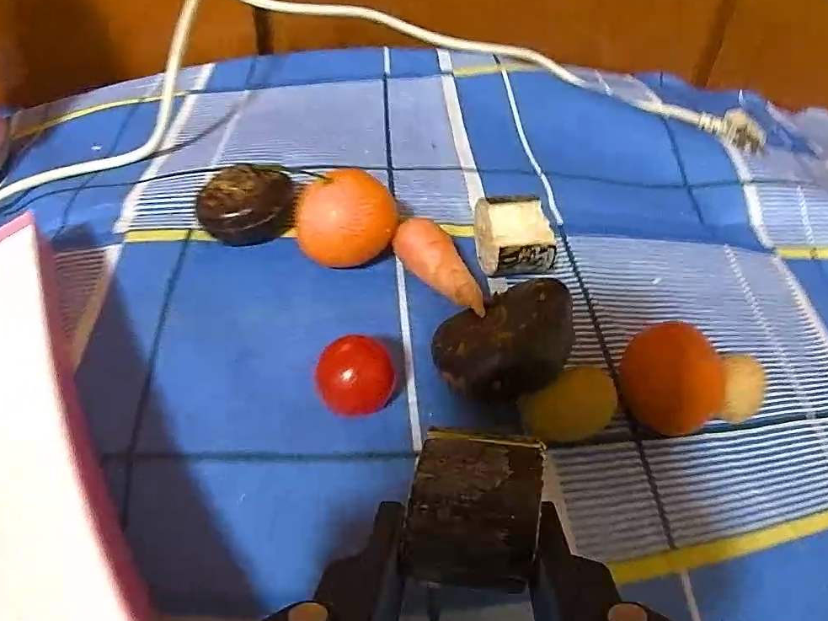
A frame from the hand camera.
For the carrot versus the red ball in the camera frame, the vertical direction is up.
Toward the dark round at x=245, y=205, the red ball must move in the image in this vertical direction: up.
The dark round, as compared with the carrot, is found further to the left in the image.
